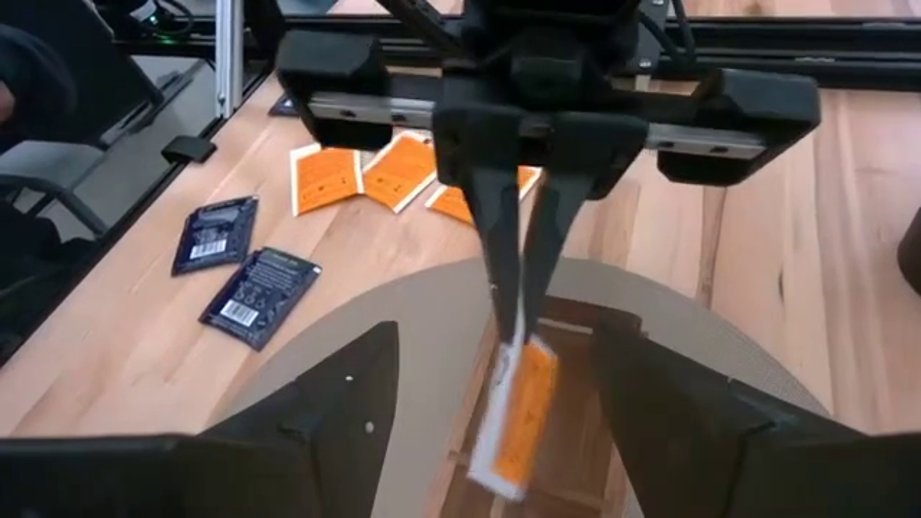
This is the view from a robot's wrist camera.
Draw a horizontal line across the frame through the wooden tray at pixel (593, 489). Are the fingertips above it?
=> Yes.
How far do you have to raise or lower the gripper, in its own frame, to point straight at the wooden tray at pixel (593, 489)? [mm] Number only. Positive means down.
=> 106
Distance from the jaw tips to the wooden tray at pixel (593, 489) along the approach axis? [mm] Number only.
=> 57
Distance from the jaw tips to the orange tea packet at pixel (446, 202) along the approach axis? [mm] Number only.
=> 271
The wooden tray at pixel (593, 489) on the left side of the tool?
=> No.
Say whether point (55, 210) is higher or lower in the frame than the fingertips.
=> Higher.
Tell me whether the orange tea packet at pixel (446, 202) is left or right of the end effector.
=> left
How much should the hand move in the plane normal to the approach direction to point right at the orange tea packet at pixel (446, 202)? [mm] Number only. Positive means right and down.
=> (-18, 31)
